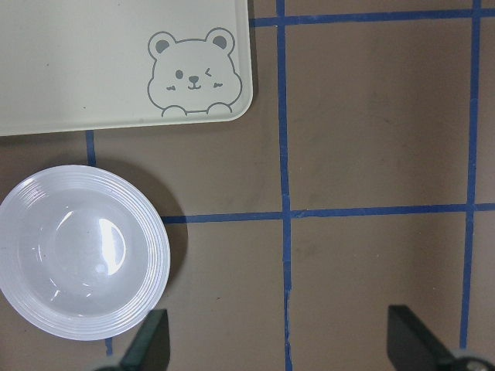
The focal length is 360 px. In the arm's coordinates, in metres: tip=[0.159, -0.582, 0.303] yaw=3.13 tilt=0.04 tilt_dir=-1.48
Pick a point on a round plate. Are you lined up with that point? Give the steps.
Round plate: at (85, 250)
Where the gripper would land: (260, 213)
Error right in the image ≈ -0.231 m
Error up in the image ≈ -0.043 m
Image right, in the arm's axes = (cos(yaw), sin(yaw)) = (cos(3.13), sin(3.13)) = (-1.000, 0.012)
Image up, in the arm's axes = (-sin(yaw), cos(yaw)) = (-0.012, -1.000)
Move = error right × image right + error up × image up = -0.231 × (-1.000, 0.012) + (-0.043) × (-0.012, -1.000) = (0.232, 0.040) m
Target = tip + move = (0.159, -0.582) + (0.232, 0.040) = (0.391, -0.542) m
Length of the move = √(0.232² + 0.040²) = 0.235 m
Lined up (within 0.02 m)? 0.235 ≥ 0.02, so no
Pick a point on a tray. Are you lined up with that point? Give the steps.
Tray: at (90, 63)
Where the gripper would land: (260, 213)
Error right in the image ≈ -0.204 m
Error up in the image ≈ 0.193 m
Image right, in the arm's axes = (cos(yaw), sin(yaw)) = (cos(3.13), sin(3.13)) = (-1.000, 0.012)
Image up, in the arm's axes = (-sin(yaw), cos(yaw)) = (-0.012, -1.000)
Move = error right × image right + error up × image up = -0.204 × (-1.000, 0.012) + 0.193 × (-0.012, -1.000) = (0.202, -0.195) m
Target = tip + move = (0.159, -0.582) + (0.202, -0.195) = (0.361, -0.777) m
Length of the move = √(0.202² + (-0.195)²) = 0.281 m
Lined up (within 0.02 m)? 0.281 ≥ 0.02, so no
